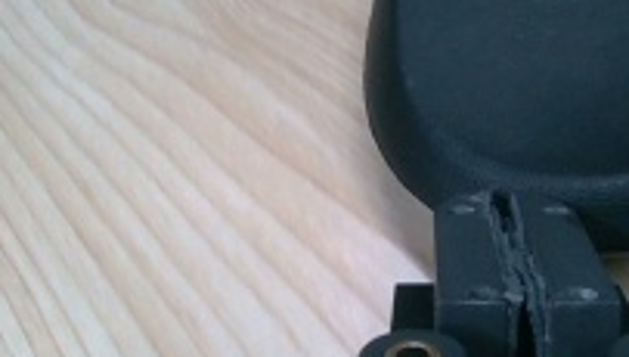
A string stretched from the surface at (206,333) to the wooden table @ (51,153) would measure 71 mm.
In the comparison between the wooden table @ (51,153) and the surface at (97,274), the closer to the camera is the surface at (97,274).
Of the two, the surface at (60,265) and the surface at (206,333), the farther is the surface at (60,265).
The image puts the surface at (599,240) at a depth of 89 mm.
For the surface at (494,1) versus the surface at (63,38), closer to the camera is the surface at (494,1).
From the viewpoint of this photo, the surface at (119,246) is 159 mm away.
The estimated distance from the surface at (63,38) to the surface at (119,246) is 77 mm.
